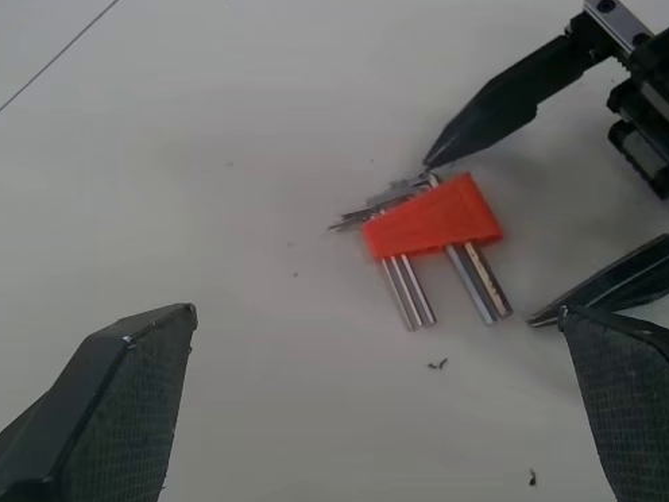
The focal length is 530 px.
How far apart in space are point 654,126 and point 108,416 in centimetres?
19.3

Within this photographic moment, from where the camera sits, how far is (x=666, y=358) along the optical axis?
0.07 metres

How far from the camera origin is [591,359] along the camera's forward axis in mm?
91

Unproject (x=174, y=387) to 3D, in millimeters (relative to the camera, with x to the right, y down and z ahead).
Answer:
(-27, 23, 88)

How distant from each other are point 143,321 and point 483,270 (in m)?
0.13

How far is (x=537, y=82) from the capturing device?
193 millimetres

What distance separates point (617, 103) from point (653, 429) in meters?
0.16

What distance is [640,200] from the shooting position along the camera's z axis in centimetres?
20.4

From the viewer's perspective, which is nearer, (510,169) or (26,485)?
(26,485)

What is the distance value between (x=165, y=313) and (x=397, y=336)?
0.332 ft

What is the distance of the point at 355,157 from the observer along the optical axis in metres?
0.22

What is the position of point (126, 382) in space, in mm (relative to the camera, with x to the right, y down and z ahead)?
(-28, 18, 69)

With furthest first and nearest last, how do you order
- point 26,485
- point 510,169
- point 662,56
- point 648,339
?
point 510,169 → point 662,56 → point 648,339 → point 26,485

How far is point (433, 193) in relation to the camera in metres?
0.20

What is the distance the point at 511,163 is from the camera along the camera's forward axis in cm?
21.5

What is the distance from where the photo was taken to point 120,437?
0.07 metres

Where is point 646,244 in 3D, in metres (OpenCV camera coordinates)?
(0.098, -0.002, 0.166)

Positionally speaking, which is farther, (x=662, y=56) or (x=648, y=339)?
(x=662, y=56)

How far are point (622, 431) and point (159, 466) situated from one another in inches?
2.82

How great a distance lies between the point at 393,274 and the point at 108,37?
0.604ft

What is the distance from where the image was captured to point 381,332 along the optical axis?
0.578 ft

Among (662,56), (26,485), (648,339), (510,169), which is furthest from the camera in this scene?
(510,169)
